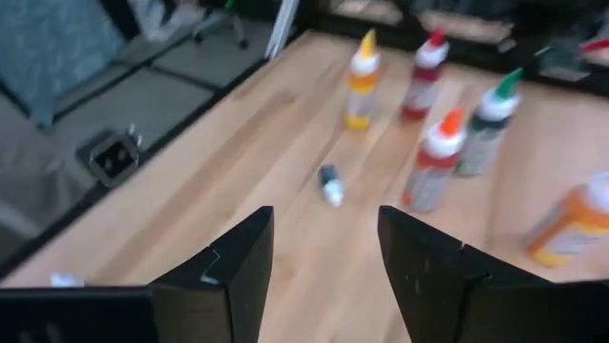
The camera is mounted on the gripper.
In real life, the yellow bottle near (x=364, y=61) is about 4.5 inches long.
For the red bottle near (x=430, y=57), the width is 1.2 inches.
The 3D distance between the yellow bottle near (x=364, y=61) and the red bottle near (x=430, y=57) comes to 3.1 inches.
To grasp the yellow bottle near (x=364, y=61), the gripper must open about 1.3 inches.
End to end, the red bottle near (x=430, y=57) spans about 4.4 inches.
